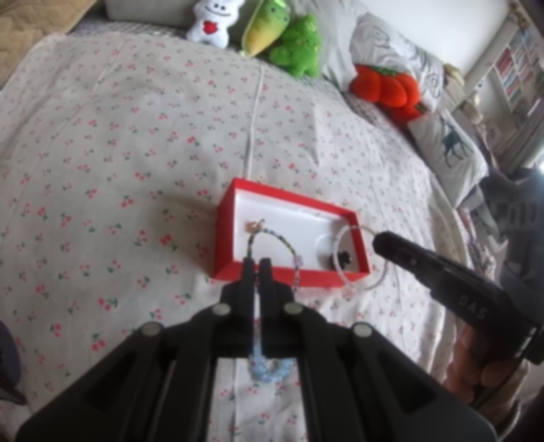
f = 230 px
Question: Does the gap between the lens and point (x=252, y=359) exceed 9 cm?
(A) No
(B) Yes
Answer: (B)

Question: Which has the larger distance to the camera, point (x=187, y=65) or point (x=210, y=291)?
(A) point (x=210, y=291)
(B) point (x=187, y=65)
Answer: (B)

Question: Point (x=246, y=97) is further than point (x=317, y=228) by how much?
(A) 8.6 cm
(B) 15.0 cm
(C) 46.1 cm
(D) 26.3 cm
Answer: (A)

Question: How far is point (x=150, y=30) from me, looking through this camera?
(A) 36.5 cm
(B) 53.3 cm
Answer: (A)

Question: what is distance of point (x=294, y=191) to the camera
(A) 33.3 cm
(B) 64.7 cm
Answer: (A)

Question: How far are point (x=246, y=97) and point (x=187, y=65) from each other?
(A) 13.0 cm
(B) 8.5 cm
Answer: (A)

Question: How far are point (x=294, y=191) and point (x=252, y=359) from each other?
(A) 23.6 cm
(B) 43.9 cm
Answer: (A)

